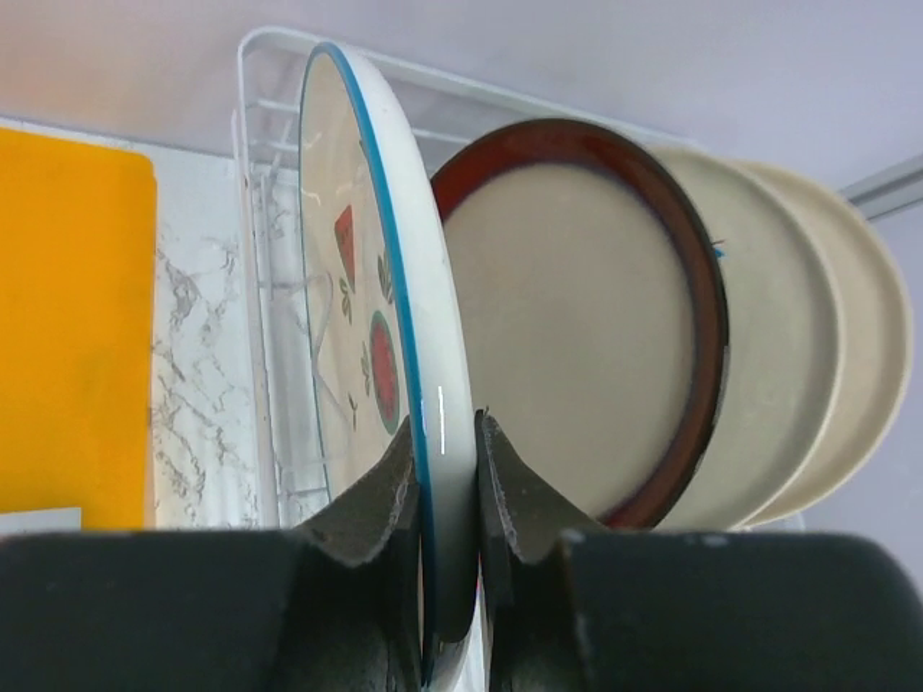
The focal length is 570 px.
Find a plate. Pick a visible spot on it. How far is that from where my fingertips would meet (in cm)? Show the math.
Where the fingertips would meet: pixel (451, 426), depth: about 14.9 cm
Plate: pixel (783, 299), depth: about 24.8 cm
Forward = object depth - fingertip depth = 24.8 - 14.9 = 9.9 cm
Right of the fingertips: about 14.6 cm
Down from the fingertips: about -4.2 cm
Total distance = sqrt(forward^2 + right^2 + down^2) = sqrt(9.9^2 + 14.6^2 + (-4.2)^2) = 18.1 cm
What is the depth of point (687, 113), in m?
0.34
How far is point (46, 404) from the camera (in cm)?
24.7
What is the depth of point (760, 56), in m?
0.30
